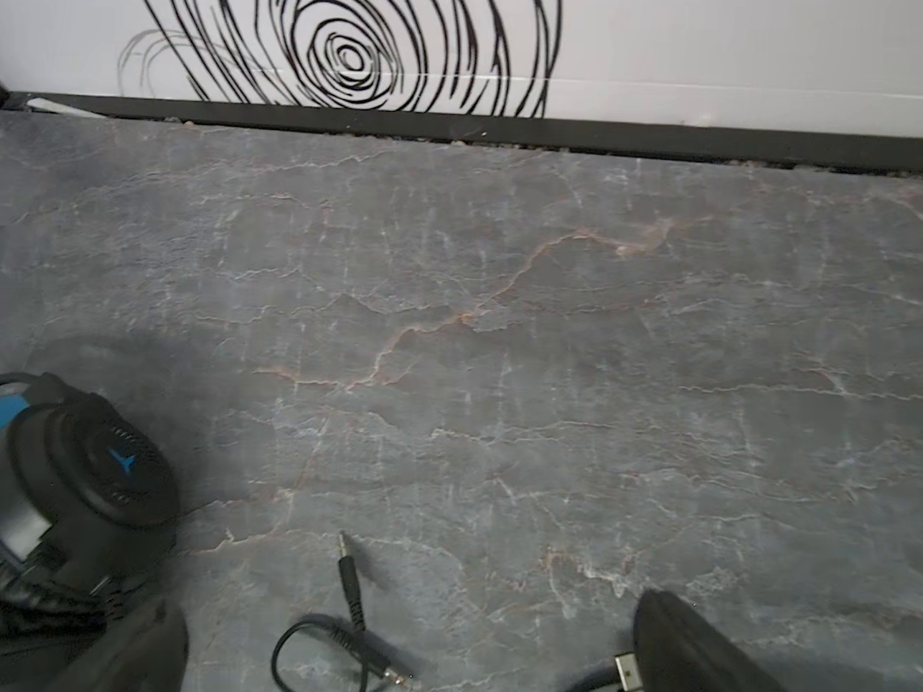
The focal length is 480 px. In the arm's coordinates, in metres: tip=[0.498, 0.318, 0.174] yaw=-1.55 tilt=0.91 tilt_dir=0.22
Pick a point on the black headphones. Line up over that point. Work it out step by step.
Black headphones: at (19, 526)
Going straight down, the gripper lands at: (481, 590)
Offset right in the image ≈ -0.187 m
Offset up in the image ≈ 0.025 m
Image right, in the arm's axes = (cos(yaw), sin(yaw)) = (cos(-1.55), sin(-1.55)) = (0.021, -1.000)
Image up, in the arm's axes = (-sin(yaw), cos(yaw)) = (1.000, 0.021)
Move = offset right × image right + offset up × image up = -0.187 × (0.021, -1.000) + 0.025 × (1.000, 0.021) = (0.021, 0.188) m
Target = tip + move = (0.498, 0.318) + (0.021, 0.188) = (0.519, 0.506) m
Length of the move = √(0.021² + 0.188²) = 0.189 m
Lined up to begin with (within 0.02 m)? 0.189 ≥ 0.02, so no
